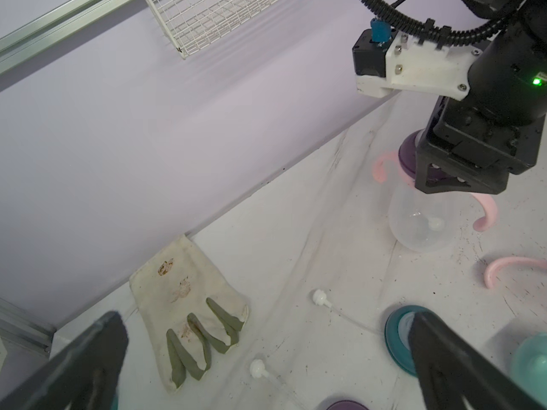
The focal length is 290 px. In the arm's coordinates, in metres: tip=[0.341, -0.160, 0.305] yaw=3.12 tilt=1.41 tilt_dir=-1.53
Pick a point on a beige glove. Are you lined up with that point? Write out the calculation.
Beige glove: at (192, 308)
Spot straight below the gripper: below the image
Offset right in the image ≈ -0.244 m
Offset up in the image ≈ 0.189 m
Image right, in the arm's axes = (cos(yaw), sin(yaw)) = (cos(3.12), sin(3.12)) = (-1.000, 0.022)
Image up, in the arm's axes = (-sin(yaw), cos(yaw)) = (-0.022, -1.000)
Move = offset right · image right + offset up · image up = -0.244 · (-1.000, 0.022) + 0.189 · (-0.022, -1.000) = (0.240, -0.194) m
Target = tip + move = (0.341, -0.160) + (0.240, -0.194) = (0.581, -0.354) m
Length of the move = √(0.240² + (-0.194)²) = 0.309 m
Lined up (within 0.02 m)? 0.309 ≥ 0.02, so no
